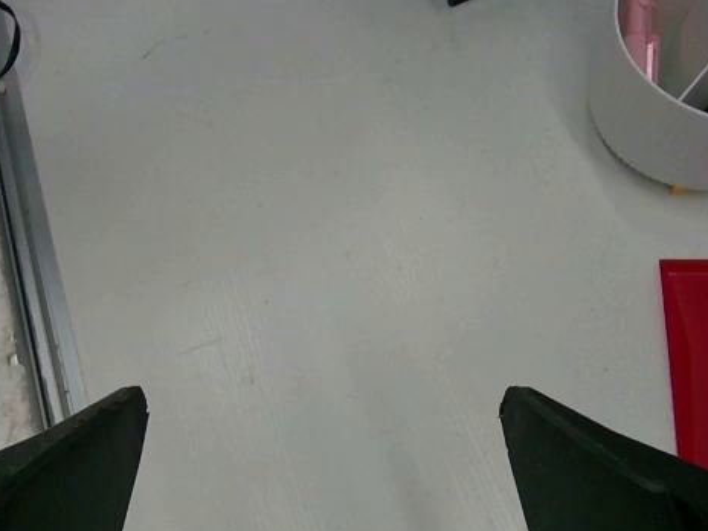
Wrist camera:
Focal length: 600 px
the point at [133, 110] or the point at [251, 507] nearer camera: the point at [251, 507]
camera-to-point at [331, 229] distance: 0.432 meters
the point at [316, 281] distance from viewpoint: 0.419 meters
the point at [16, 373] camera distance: 0.416 meters
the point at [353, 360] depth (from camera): 0.396 meters
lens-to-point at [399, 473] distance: 0.367 meters
